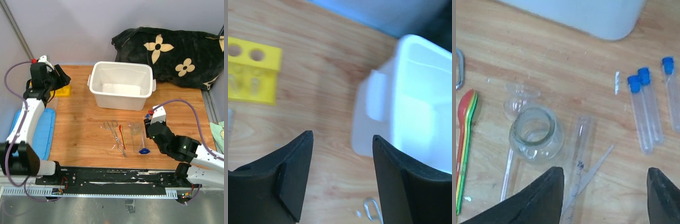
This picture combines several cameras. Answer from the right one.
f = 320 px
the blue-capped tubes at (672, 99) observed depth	0.338 m
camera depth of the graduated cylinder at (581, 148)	0.326 m
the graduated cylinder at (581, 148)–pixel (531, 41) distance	0.131 m
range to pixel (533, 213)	0.097 m
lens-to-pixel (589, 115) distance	0.338 m
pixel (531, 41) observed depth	0.366 m
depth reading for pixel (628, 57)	0.359 m
